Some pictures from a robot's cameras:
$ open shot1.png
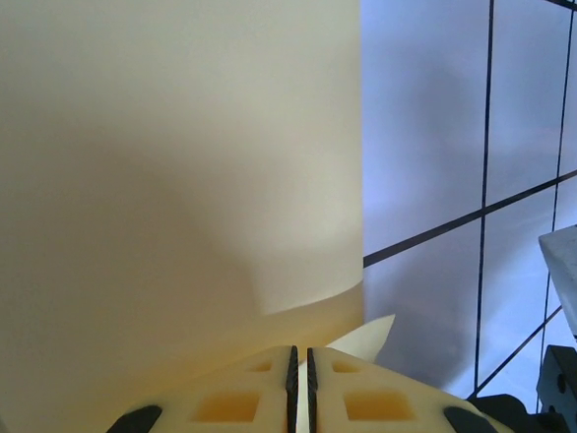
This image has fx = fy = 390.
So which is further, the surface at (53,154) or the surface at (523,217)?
The farther one is the surface at (523,217).
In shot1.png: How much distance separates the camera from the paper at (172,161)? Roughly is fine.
The paper at (172,161) sits about 3 in away.
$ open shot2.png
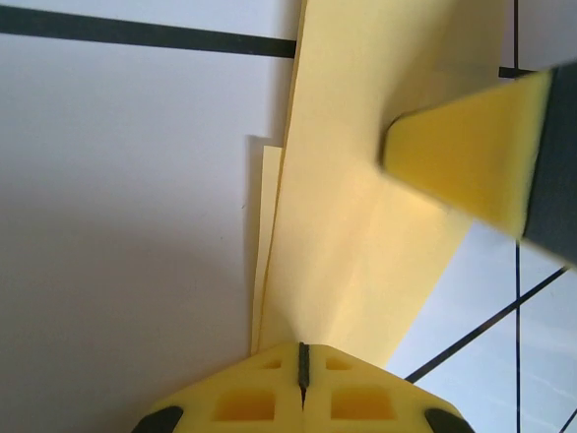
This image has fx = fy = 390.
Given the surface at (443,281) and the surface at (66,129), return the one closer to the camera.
The surface at (66,129) is the nearer one.
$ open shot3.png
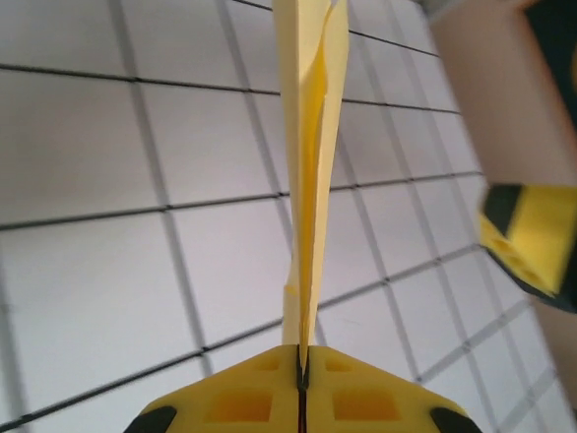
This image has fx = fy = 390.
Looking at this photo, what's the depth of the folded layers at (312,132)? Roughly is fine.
The depth is 3 in.
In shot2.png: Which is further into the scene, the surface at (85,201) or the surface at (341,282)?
The surface at (341,282) is farther.
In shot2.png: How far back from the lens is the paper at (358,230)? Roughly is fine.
Close to 4 in.
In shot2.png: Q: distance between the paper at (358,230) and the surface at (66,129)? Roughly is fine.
It's about 3 in.
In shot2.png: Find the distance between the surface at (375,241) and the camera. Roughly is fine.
Roughly 4 in.
